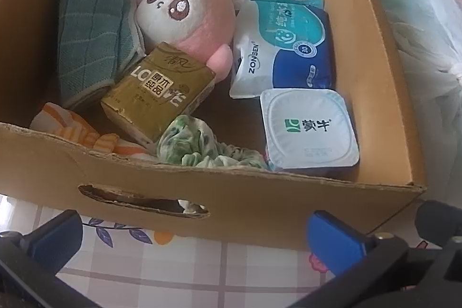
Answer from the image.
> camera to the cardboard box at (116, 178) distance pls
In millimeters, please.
About 180 millimeters
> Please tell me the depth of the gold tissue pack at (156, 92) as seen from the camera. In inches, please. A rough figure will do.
About 10 inches
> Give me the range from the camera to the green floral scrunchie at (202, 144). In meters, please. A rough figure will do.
About 0.24 meters
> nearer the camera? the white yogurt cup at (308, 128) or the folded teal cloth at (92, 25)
The white yogurt cup
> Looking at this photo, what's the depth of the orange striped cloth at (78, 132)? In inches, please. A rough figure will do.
About 10 inches
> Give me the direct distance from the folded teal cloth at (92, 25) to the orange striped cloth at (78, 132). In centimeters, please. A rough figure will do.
About 11 centimeters
